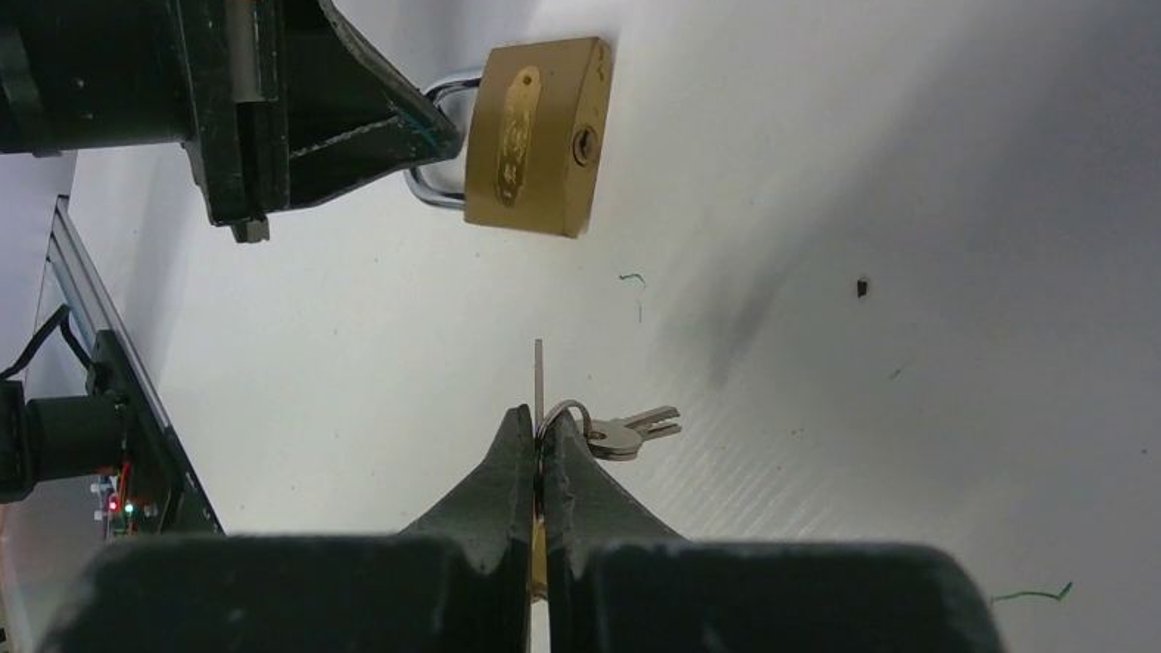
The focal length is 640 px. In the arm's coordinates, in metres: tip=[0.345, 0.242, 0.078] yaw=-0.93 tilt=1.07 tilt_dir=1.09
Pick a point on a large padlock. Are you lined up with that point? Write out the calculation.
Large padlock: at (544, 81)
Going straight down, the gripper lands at: (680, 403)
Offset right in the picture ≈ -0.042 m
Offset up in the picture ≈ 0.110 m
Picture right, in the arm's axes = (cos(yaw), sin(yaw)) = (cos(-0.93), sin(-0.93)) = (0.598, -0.802)
Picture up, in the arm's axes = (-sin(yaw), cos(yaw)) = (0.802, 0.598)
Move = offset right · picture right + offset up · picture up = -0.042 · (0.598, -0.802) + 0.110 · (0.802, 0.598) = (0.063, 0.099) m
Goal = tip + move = (0.345, 0.242) + (0.063, 0.099) = (0.408, 0.341) m
Distance to move = √(0.063² + 0.099²) = 0.117 m
Lined up (within 0.02 m)? 0.117 ≥ 0.02, so no
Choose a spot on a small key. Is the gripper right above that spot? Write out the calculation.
Small key: at (622, 445)
Going straight down, the gripper lands at: (680, 403)
Offset right in the picture ≈ 0.015 m (measured in the arm's xy plane; from this camera angle, the point appears left of the landing spot)
Offset up in the picture ≈ -0.006 m
Picture right, in the arm's axes = (cos(yaw), sin(yaw)) = (cos(-0.93), sin(-0.93)) = (0.598, -0.802)
Picture up, in the arm's axes = (-sin(yaw), cos(yaw)) = (0.802, 0.598)
Move = offset right · picture right + offset up · picture up = 0.015 · (0.598, -0.802) + (-0.006) · (0.802, 0.598) = (0.004, -0.016) m
Goal = tip + move = (0.345, 0.242) + (0.004, -0.016) = (0.349, 0.226) m
Distance to move = √(0.004² + (-0.016)²) = 0.016 m
Lined up (within 0.02 m)? 0.016 < 0.02, so yes
